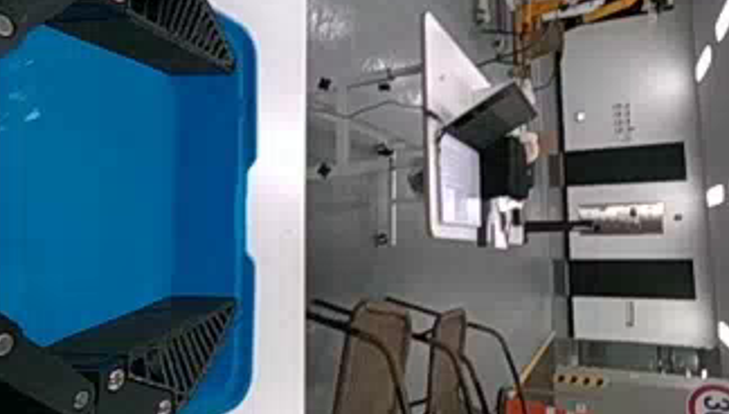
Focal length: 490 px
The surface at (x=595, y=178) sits 289.5 in from the camera.
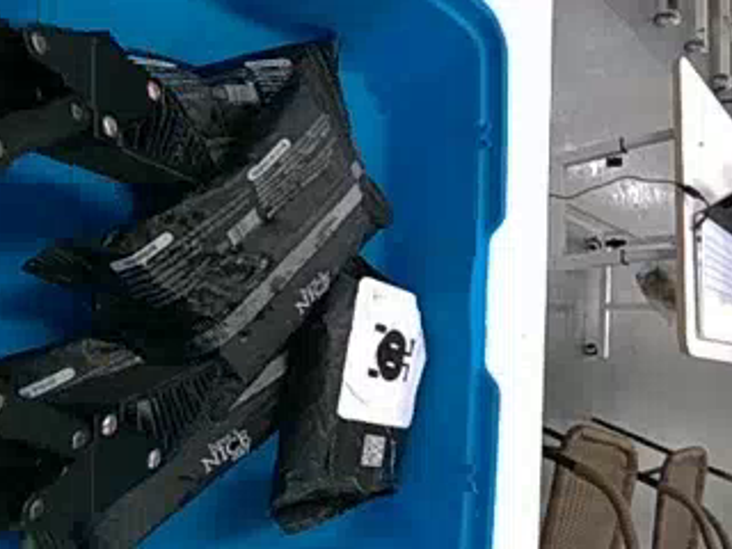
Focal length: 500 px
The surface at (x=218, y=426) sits 8.0 in from the camera.
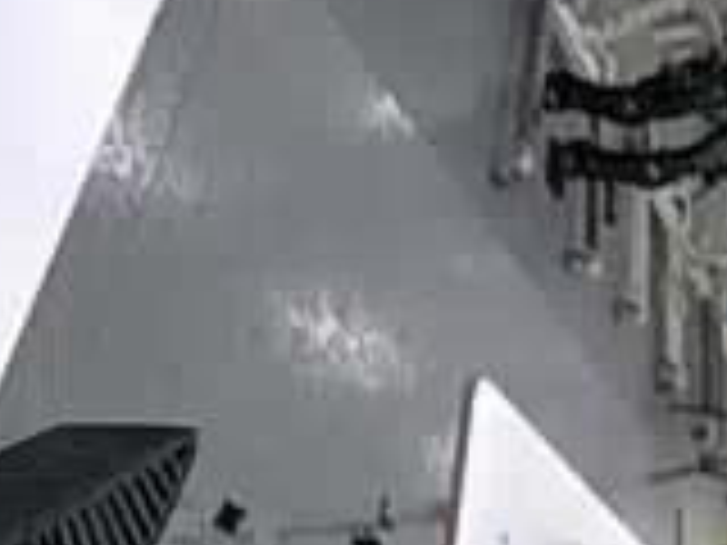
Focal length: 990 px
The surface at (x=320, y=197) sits 89.2 in from the camera.
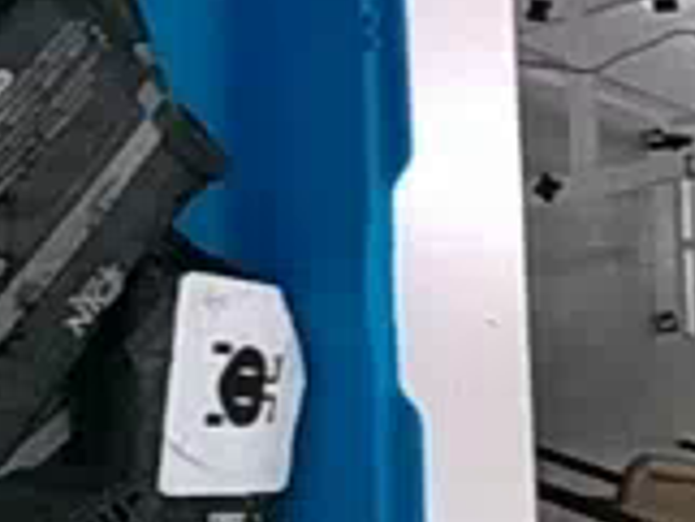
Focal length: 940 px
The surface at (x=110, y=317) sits 11.2 in from the camera.
